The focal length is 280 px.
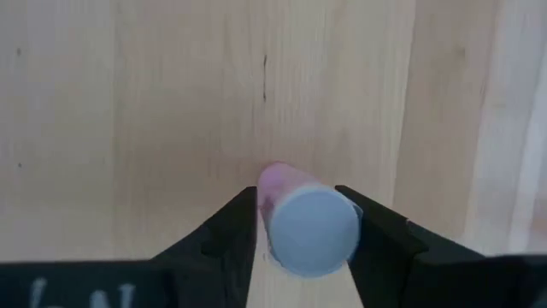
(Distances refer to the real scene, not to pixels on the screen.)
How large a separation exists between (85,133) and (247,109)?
74 millimetres

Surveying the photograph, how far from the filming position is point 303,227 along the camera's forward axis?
2.98 inches

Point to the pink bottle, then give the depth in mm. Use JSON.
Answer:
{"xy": [308, 227], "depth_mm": 76}

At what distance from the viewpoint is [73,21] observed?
0.118 meters

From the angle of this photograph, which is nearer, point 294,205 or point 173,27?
point 294,205

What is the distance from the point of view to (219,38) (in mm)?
128

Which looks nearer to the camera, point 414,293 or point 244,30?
point 414,293

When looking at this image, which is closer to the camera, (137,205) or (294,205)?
(294,205)

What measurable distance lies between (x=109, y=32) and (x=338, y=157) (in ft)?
0.397

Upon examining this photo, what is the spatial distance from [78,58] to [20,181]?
6.1 cm

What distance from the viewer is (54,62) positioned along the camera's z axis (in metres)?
0.119

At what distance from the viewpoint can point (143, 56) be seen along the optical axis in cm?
12.4

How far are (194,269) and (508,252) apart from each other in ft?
0.661

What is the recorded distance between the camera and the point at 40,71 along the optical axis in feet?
0.390

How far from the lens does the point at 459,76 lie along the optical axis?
0.147 m

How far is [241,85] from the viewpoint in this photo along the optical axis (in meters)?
0.132

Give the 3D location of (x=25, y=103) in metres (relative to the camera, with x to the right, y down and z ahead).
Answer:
(-0.108, -0.021, 0.120)

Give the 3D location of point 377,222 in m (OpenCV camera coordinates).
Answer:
(0.028, 0.019, 0.076)
